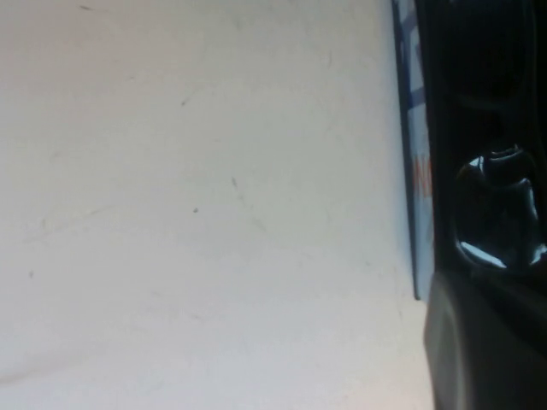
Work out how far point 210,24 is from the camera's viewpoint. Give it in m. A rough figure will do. 0.25 metres.
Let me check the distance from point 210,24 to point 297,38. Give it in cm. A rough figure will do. The distance is about 4 centimetres.
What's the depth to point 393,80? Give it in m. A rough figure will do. I'd estimate 0.25 metres.
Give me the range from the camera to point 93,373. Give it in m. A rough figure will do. About 0.27 metres.
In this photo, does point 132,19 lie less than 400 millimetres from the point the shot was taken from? Yes
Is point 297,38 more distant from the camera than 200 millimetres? Yes
